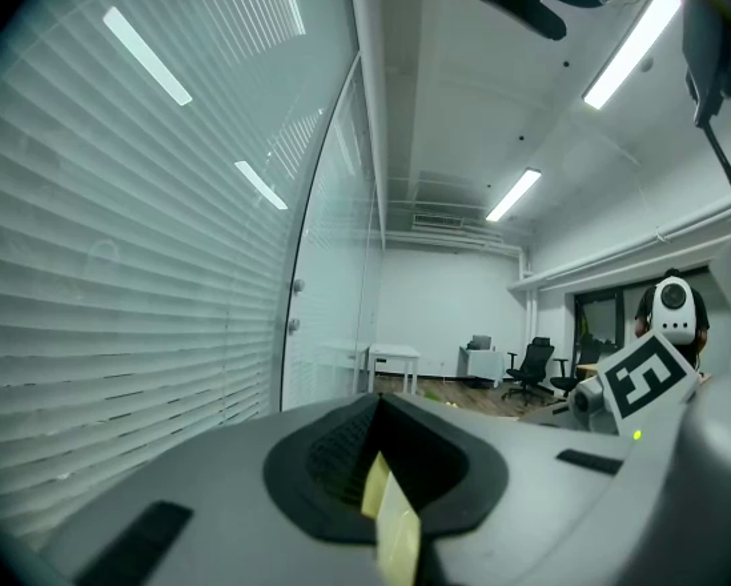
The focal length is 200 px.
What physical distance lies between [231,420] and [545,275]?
3459 millimetres

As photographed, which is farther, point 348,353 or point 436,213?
point 436,213

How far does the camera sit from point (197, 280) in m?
0.228

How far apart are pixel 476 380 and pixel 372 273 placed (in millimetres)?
2764

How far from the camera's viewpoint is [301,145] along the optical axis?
1.384 feet

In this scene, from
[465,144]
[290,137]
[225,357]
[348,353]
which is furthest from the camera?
[465,144]

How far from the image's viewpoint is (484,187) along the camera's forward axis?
246.3cm

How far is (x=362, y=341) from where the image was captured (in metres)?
1.822

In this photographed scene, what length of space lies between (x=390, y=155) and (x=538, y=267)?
305.7 centimetres

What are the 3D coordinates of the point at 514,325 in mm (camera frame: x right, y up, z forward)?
(2765, -602, 3161)

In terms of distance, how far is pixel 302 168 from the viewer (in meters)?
0.454

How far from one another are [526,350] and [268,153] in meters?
3.693

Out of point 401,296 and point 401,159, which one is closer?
point 401,159

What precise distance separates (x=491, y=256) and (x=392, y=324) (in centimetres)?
226.9

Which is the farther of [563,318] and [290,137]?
[563,318]

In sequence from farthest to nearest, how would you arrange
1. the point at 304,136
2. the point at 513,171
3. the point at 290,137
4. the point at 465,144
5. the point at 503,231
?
1. the point at 503,231
2. the point at 513,171
3. the point at 465,144
4. the point at 304,136
5. the point at 290,137

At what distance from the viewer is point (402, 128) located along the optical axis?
5.854 ft

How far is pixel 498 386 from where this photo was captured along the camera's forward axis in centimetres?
282.7

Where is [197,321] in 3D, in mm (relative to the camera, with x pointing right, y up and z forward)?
(-230, -38, 232)

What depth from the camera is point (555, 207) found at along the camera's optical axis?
2.392 meters

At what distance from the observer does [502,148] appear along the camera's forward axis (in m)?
1.734

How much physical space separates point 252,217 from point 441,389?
129.45 inches

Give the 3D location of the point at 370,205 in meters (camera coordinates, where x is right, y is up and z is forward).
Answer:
(0.038, 0.694, 1.523)
